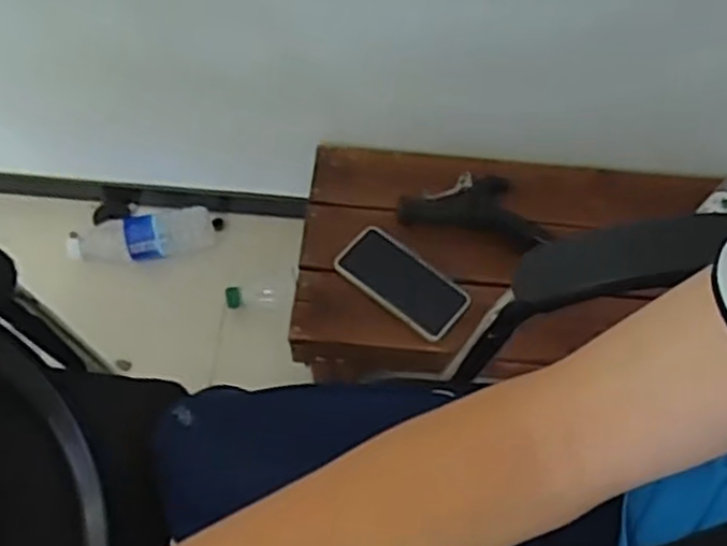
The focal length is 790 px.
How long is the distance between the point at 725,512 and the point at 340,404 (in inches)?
10.08

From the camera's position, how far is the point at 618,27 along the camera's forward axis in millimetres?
732

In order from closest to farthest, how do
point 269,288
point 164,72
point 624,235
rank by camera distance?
point 624,235 < point 164,72 < point 269,288

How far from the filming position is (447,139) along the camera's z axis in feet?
3.289

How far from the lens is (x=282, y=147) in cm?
106.8

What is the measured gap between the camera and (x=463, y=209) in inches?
39.03

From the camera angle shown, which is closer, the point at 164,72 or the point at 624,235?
the point at 624,235

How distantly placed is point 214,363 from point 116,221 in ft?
0.834

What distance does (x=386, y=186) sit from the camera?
40.10 inches

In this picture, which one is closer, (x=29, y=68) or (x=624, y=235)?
(x=624, y=235)

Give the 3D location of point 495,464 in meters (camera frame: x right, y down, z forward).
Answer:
(0.059, 0.086, 0.348)

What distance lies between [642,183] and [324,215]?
0.422 metres

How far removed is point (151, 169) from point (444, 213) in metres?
0.438

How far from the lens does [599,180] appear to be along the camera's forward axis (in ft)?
3.371

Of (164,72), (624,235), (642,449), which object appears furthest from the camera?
(164,72)

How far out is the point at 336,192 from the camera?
101.4 cm

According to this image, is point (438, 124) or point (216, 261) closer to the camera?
point (438, 124)

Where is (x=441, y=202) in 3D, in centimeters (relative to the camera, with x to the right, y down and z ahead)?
(10.1, -9.0, 99.7)

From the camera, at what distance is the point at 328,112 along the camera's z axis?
971 millimetres

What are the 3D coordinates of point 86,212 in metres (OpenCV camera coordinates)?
(-0.414, -0.091, 1.202)

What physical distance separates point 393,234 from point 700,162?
16.07 inches

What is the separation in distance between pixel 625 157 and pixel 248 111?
0.486m

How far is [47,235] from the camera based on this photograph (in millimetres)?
1179
